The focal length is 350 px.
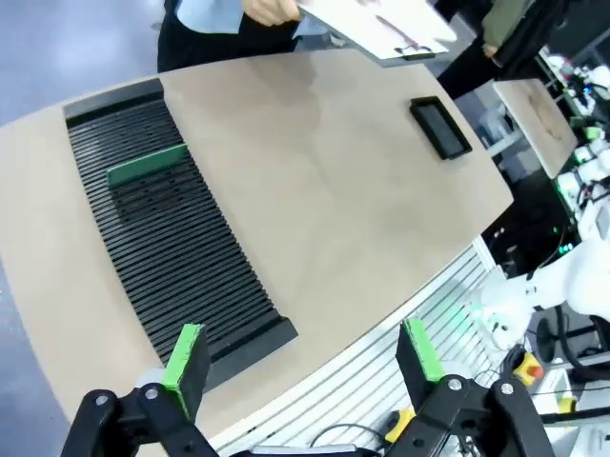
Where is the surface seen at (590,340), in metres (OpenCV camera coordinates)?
(2.270, 0.849, 1.970)

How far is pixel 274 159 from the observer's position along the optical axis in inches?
24.22

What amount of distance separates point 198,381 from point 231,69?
0.674 metres

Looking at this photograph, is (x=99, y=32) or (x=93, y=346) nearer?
(x=93, y=346)

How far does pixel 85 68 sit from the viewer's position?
1385mm

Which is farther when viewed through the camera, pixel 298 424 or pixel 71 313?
pixel 298 424

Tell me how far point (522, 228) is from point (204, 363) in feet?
6.818

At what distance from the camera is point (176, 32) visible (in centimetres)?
65.5

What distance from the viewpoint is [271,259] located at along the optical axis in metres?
0.543

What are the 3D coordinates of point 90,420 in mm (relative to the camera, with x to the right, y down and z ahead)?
(-61, 53, 75)

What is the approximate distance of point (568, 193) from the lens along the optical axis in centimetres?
150.8

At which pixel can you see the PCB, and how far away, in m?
(146,164), 0.446 m

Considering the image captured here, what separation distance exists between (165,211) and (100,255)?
4.55 inches

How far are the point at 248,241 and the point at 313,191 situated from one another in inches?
6.36

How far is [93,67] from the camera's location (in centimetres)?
140.9

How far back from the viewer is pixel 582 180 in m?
1.432

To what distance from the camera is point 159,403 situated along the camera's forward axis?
0.086 metres

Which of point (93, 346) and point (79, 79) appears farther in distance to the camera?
point (79, 79)
